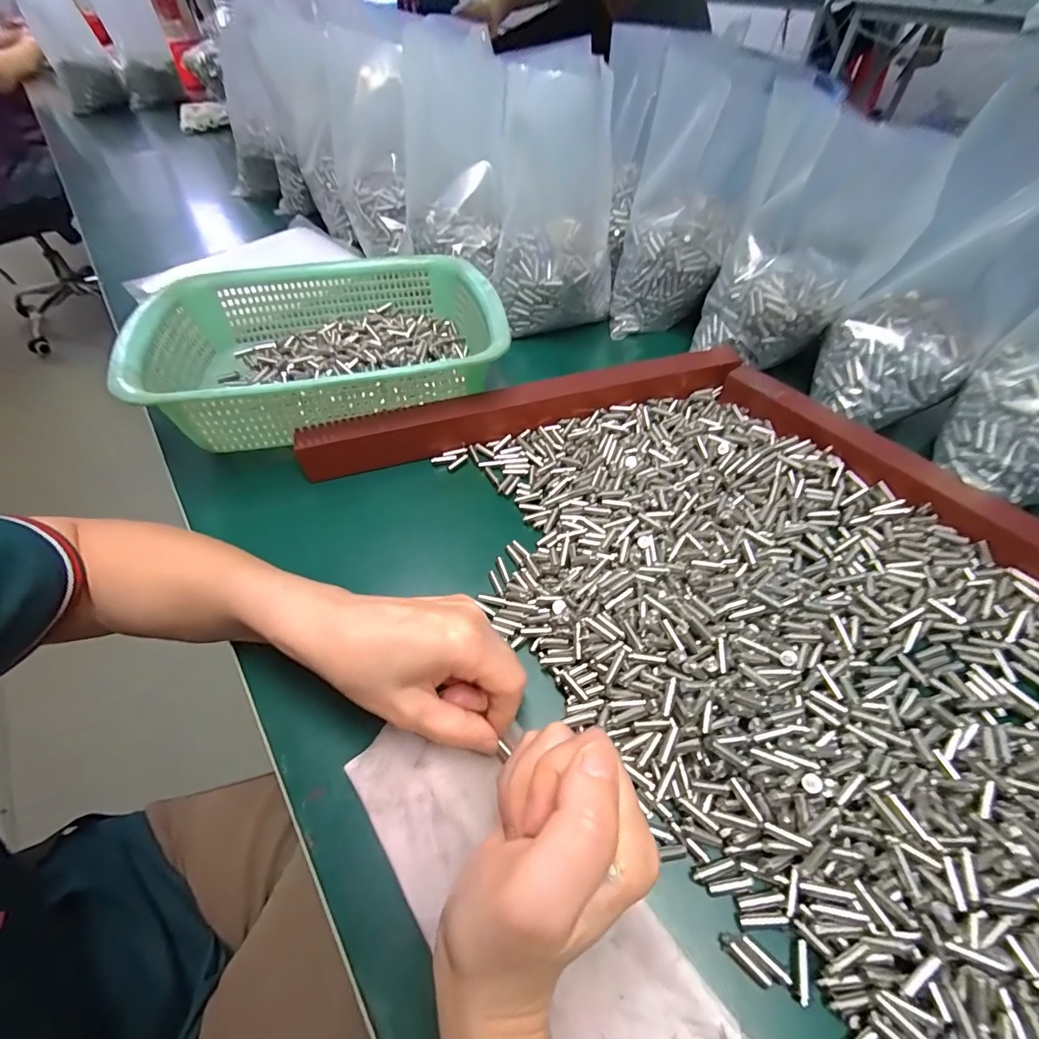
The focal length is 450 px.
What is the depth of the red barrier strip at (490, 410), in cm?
40.1
